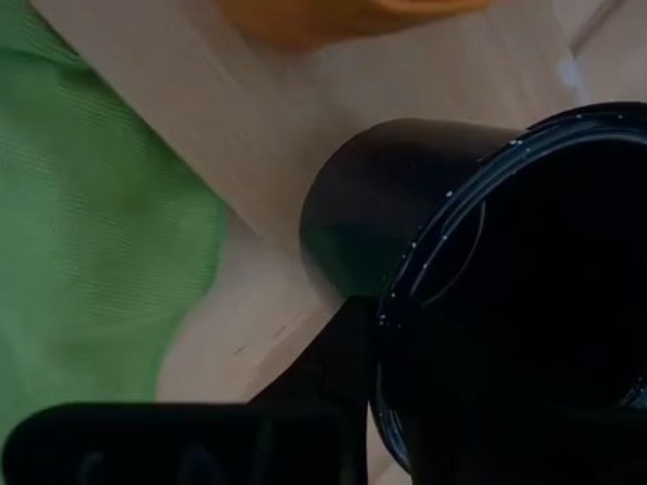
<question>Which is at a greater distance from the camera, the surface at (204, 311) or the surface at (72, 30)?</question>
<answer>the surface at (204, 311)</answer>
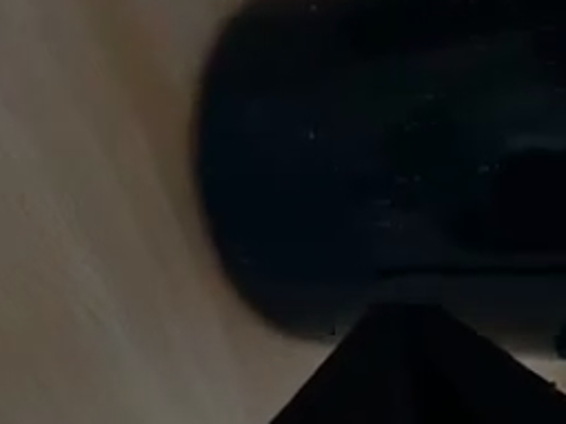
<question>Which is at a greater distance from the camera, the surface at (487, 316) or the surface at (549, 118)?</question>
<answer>the surface at (487, 316)</answer>
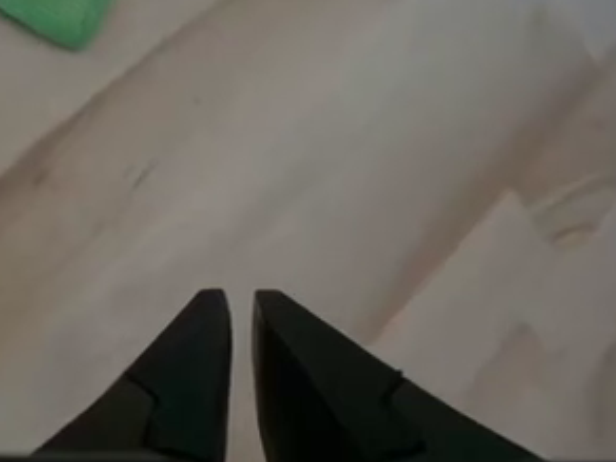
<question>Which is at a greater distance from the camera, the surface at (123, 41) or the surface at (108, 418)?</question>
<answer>the surface at (123, 41)</answer>
